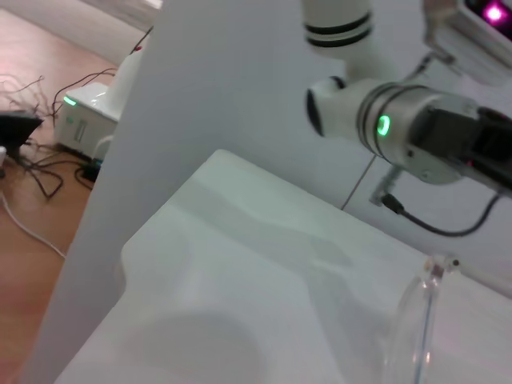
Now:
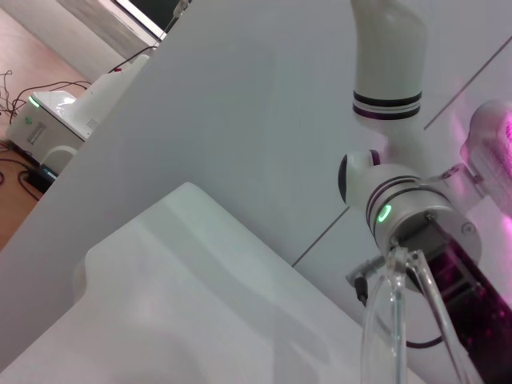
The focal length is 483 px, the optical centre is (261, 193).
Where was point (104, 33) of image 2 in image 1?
[120, 13]
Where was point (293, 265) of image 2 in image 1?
[341, 208]
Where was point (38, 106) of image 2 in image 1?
[74, 103]
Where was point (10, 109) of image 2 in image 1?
[51, 113]
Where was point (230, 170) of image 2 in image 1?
[258, 128]
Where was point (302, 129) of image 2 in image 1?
[319, 67]
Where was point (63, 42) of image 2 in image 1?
[84, 34]
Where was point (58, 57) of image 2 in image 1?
[83, 49]
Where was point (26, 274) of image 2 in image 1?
[95, 267]
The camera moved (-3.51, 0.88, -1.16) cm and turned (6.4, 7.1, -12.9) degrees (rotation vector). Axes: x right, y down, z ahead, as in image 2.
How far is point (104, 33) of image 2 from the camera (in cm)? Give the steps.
Same point in image 1: (120, 13)
Lens distortion: small
With the camera's turn undone = (120, 13) rotated by (-6.4, -7.1, 12.9) degrees = (98, 33)
Shift in x = 98 - 104 = -6 px, too small to triangulate
Depth: about 310.5 cm
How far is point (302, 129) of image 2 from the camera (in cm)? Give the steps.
Same point in image 1: (319, 67)
Lens distortion: small
With the camera's turn undone = (319, 67) rotated by (-6.4, -7.1, 12.9) degrees = (279, 133)
Shift in x = 279 - 302 = -23 px
Pixels from centre = 279 - 261 = 18 px
Depth = (focal length * move right - pixels from centre * move ahead) / shift = (483 * (-3.51) - 18 * (-1.16)) / (-23) = (-1695.33 - (-20.88)) / (-23) = -1674.45 / (-23) = 72.8 cm
